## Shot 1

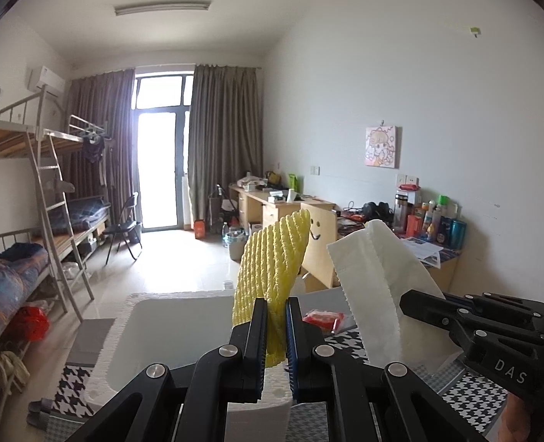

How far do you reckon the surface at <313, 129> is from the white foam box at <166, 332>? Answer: 2.43m
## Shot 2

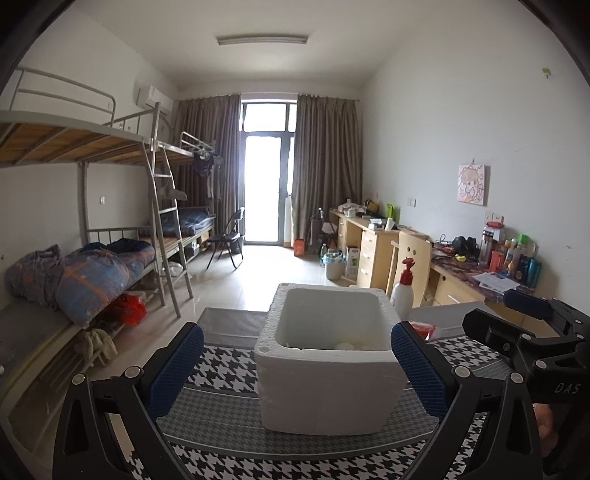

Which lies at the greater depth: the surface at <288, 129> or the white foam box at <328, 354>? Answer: The surface at <288, 129>
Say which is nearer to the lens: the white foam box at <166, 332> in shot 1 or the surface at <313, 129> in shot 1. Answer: The white foam box at <166, 332> in shot 1
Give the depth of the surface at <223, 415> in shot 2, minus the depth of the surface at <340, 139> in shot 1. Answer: -1.68m
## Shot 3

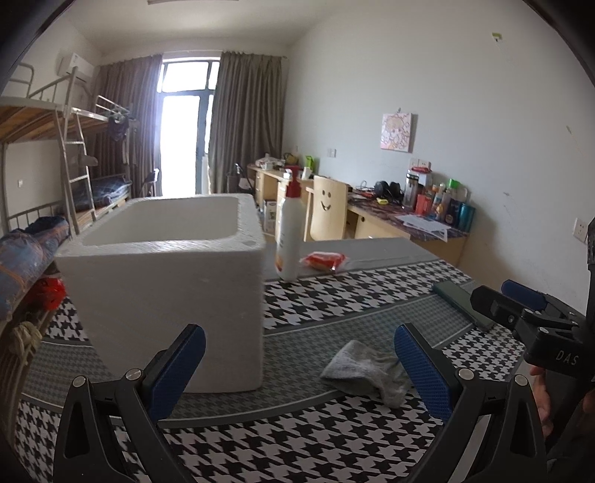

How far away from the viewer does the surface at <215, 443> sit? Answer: 0.14m
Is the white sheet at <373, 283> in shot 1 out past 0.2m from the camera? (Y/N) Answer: N
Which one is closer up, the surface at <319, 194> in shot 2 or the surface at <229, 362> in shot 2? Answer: The surface at <229, 362> in shot 2
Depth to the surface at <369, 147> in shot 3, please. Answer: 1.68m
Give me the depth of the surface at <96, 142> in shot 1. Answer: 2.08m
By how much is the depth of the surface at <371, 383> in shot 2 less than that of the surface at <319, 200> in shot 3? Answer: 1.14m
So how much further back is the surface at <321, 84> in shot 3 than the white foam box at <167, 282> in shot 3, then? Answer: 2.01m
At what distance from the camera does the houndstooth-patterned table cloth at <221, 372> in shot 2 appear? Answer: 0.36m
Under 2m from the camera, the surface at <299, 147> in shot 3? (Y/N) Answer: N
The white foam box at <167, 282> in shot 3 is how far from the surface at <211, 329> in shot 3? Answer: 0.05m
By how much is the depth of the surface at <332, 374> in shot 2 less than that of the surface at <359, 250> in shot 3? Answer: 0.36m
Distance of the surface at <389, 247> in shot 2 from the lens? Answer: 1.87m
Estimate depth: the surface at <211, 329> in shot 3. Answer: 0.15m
